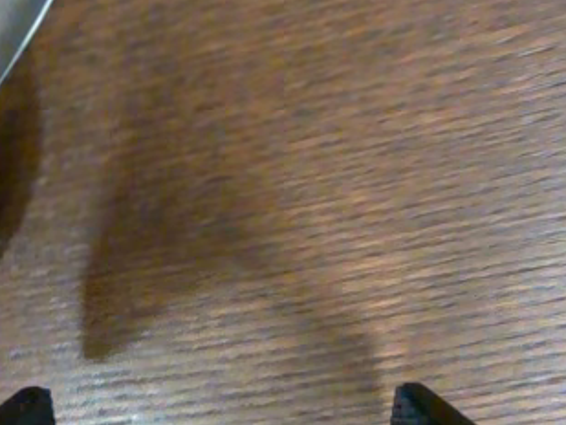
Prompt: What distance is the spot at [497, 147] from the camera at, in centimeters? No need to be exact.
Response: 9 cm from the camera.

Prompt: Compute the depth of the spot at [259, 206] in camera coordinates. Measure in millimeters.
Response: I'd say 96 mm.

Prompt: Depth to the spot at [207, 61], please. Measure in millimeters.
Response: Approximately 91 mm.

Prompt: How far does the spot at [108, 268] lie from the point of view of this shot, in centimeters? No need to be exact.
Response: The spot at [108, 268] sits about 10 cm away.

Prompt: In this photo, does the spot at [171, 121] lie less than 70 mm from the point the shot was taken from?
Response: No.

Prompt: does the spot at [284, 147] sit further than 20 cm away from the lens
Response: No.

